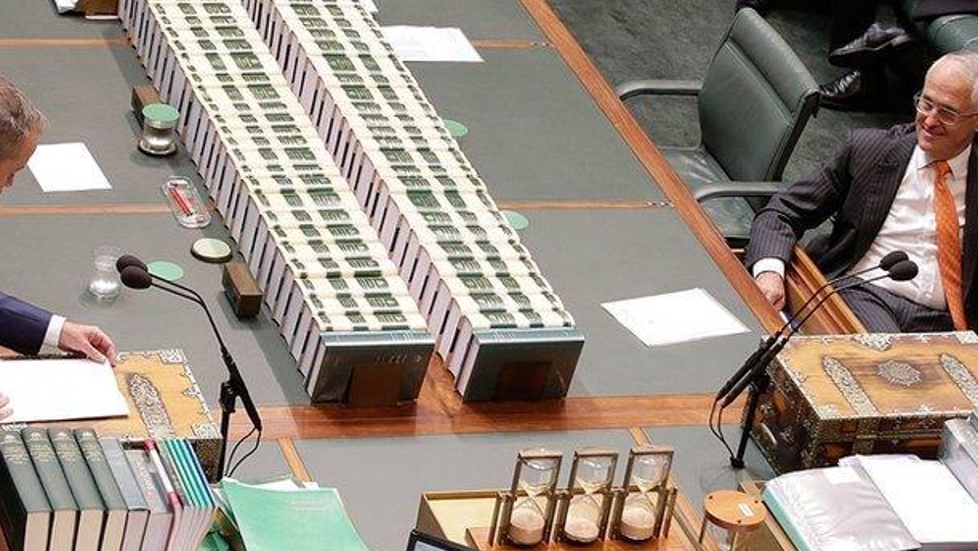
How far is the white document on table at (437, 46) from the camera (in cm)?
644.9
